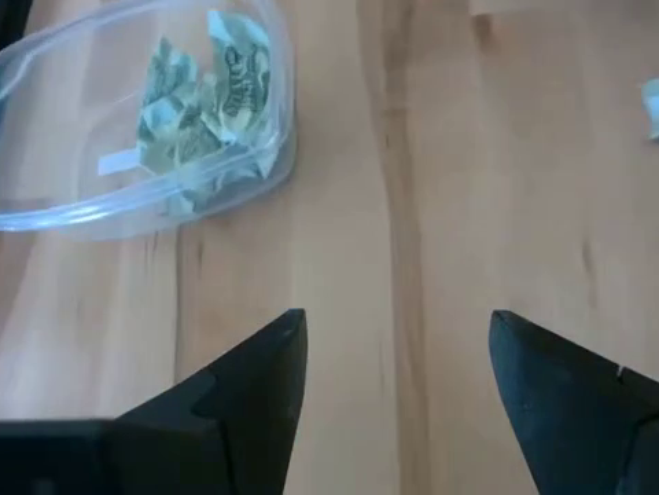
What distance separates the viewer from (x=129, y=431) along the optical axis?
39 millimetres

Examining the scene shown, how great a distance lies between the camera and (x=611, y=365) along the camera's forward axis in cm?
7.2

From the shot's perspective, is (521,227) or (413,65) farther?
(413,65)

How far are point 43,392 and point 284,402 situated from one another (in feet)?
0.581

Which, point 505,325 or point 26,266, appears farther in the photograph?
point 26,266

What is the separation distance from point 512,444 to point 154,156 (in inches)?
7.85

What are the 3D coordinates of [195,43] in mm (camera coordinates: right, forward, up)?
(-74, 253, 114)

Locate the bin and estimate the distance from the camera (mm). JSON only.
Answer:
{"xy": [122, 124], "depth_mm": 248}

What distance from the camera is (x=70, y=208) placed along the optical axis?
17.8cm

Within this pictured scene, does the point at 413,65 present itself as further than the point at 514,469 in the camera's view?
Yes

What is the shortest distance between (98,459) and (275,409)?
1.80 inches

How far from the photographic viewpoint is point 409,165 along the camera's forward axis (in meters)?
0.195

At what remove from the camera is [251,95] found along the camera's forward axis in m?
0.181

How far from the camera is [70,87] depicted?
0.268m

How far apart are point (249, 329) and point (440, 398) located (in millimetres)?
83

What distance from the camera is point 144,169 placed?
232mm

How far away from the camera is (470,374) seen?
0.162m

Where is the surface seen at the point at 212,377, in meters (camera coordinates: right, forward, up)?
(-0.018, 0.071, -0.021)
